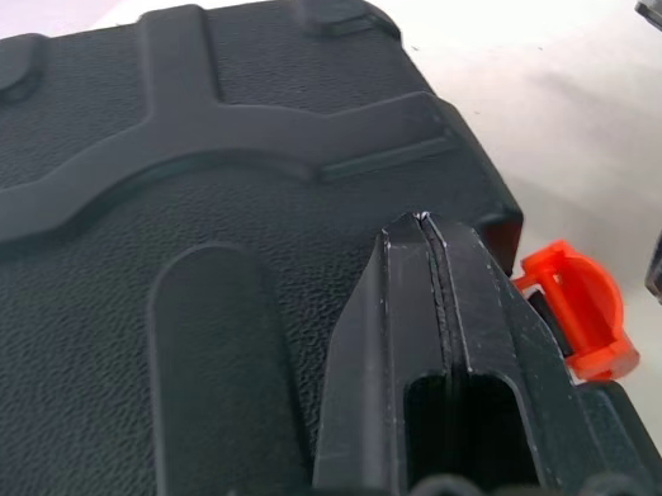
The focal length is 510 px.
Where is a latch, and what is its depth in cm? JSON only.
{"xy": [577, 312], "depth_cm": 11.2}
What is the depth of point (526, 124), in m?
0.210
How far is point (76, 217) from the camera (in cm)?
9.5
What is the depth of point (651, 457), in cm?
7.2
